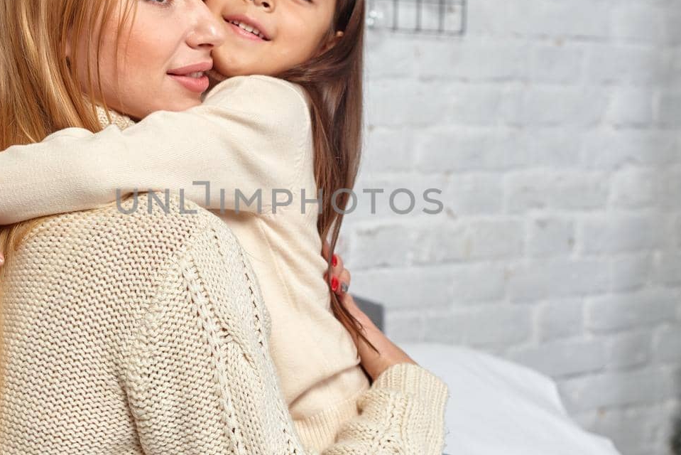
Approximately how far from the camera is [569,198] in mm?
2296

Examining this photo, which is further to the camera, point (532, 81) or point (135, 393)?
point (532, 81)

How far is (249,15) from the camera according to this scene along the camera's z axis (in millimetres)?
1232

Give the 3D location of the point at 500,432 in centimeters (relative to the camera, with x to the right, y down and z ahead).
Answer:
(23, 29, 150)

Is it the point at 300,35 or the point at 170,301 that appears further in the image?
the point at 300,35

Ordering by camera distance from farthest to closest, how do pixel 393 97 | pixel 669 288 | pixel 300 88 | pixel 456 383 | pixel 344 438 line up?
pixel 669 288, pixel 393 97, pixel 456 383, pixel 300 88, pixel 344 438

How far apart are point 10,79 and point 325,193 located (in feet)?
1.53

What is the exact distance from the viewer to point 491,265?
86.9 inches

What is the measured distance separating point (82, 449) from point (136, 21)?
39 centimetres

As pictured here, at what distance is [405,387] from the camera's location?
1095 mm

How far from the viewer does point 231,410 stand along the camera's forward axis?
0.80 metres

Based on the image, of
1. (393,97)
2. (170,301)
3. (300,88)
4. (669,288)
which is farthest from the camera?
(669,288)

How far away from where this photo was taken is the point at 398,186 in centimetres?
205

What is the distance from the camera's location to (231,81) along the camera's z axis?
1.10m

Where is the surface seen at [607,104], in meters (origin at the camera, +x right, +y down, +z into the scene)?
(0.59, -0.27, 2.31)

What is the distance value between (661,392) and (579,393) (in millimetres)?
259

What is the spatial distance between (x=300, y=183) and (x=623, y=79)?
141 centimetres

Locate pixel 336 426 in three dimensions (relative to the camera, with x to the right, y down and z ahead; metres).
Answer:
(0.00, 0.21, 1.09)

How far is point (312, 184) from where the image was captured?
115cm

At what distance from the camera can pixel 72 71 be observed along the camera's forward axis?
944mm

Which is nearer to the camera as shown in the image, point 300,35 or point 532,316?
point 300,35

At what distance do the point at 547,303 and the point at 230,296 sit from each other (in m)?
1.59

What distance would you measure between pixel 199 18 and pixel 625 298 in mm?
1663
